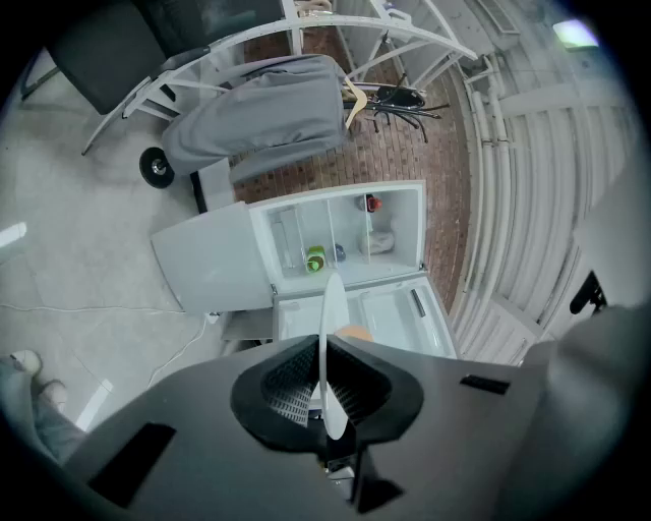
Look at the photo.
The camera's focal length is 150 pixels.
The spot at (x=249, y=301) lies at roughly 69.9 centimetres from the camera.
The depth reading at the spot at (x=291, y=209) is 72.7 centimetres.
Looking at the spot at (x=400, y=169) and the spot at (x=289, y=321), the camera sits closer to the spot at (x=289, y=321).
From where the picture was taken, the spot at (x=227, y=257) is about 61.0 centimetres away.
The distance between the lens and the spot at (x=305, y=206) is 100.7 centimetres.
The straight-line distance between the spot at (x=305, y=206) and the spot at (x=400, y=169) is 81.5 centimetres.
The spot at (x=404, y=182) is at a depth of 59.5 centimetres.
